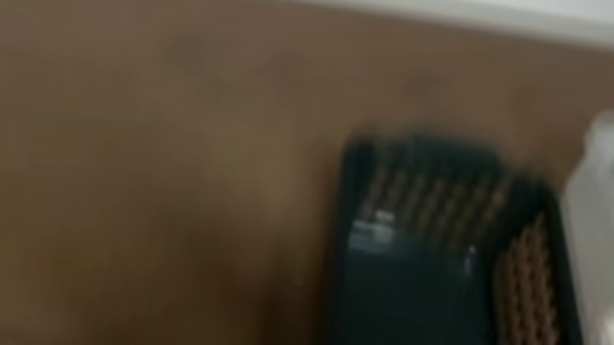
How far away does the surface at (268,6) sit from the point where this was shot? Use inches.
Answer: 21.6 inches.
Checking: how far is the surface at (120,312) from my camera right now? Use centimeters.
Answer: 36.5 centimeters.
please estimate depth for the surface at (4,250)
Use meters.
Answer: 0.373 meters.
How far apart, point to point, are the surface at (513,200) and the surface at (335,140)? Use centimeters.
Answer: 13.9 centimeters.
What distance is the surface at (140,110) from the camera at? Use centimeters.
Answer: 45.5 centimeters.
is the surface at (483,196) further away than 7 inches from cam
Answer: Yes.
